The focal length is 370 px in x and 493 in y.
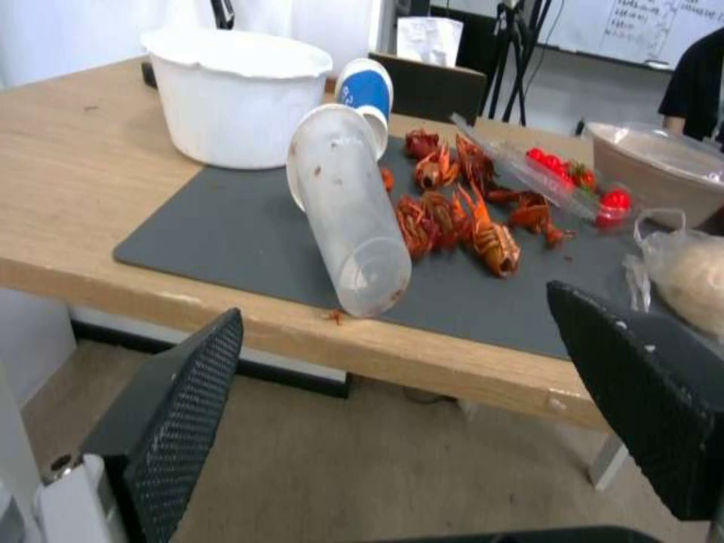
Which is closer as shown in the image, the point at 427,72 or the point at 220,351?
the point at 220,351

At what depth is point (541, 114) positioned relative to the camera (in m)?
2.757

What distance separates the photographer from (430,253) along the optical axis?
13.84 inches

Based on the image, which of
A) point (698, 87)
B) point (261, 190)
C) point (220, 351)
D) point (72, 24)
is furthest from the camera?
point (698, 87)

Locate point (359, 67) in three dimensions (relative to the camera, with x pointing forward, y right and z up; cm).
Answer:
(53.7, -0.3, 22.9)

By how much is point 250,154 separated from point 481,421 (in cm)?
108.6

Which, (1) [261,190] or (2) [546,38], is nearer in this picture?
(1) [261,190]

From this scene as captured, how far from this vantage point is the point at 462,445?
3.827ft

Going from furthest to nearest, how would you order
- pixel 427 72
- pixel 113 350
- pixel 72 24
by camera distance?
pixel 113 350, pixel 72 24, pixel 427 72

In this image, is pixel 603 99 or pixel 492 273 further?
pixel 603 99

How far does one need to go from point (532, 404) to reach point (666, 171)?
363mm

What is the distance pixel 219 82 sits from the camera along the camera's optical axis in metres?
0.378

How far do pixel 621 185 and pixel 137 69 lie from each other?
834 millimetres

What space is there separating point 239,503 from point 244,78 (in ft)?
2.811

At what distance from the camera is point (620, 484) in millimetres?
1148

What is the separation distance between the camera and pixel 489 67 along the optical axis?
2.277 m

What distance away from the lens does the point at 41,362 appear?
112.1cm

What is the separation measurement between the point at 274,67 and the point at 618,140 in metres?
0.525

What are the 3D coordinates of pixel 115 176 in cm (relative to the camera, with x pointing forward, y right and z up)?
(39.1, -26.4, 8.1)

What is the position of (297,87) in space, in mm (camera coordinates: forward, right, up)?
(412, -72, 160)

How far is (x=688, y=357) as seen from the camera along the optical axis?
0.074m

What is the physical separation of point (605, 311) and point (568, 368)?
0.668 feet

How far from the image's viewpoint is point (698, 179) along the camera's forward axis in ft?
1.411
